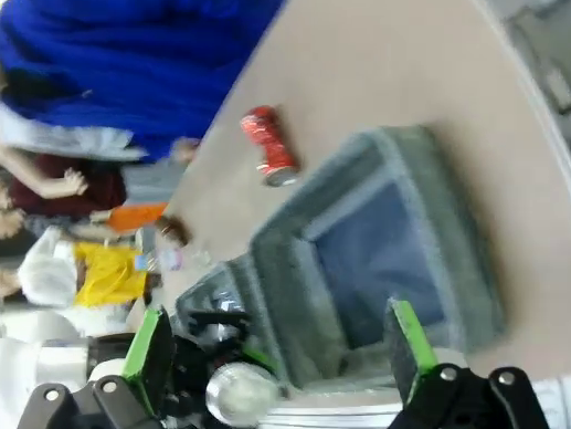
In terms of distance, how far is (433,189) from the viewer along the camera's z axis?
322 mm

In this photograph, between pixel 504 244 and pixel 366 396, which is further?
pixel 366 396

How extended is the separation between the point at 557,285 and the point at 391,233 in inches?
7.57

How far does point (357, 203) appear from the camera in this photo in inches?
18.44

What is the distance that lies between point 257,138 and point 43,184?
1161 mm

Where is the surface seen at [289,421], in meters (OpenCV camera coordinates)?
(0.011, 0.383, 0.675)

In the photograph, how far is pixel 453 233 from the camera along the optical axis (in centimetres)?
31.6

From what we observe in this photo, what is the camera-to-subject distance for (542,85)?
1.021m

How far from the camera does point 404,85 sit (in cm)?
40.3

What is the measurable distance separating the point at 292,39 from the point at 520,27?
963mm

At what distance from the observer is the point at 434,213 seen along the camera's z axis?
0.311m

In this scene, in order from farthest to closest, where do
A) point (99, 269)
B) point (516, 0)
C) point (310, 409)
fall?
point (99, 269), point (516, 0), point (310, 409)

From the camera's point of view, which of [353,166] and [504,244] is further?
[353,166]

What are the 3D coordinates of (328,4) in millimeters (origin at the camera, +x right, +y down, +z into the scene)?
(61, -283, 491)

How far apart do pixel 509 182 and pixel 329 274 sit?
276 millimetres

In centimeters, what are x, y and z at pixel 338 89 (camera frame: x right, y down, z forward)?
(6.9, -16.1, 49.6)

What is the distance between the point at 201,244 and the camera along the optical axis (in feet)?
3.094

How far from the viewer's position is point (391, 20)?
0.405 m

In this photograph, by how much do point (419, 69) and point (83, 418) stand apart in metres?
0.409

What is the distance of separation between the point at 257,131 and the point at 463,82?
329 millimetres

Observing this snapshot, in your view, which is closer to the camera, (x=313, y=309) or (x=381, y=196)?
(x=381, y=196)

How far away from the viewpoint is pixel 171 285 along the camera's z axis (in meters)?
1.194

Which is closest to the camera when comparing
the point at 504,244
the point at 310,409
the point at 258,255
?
the point at 504,244
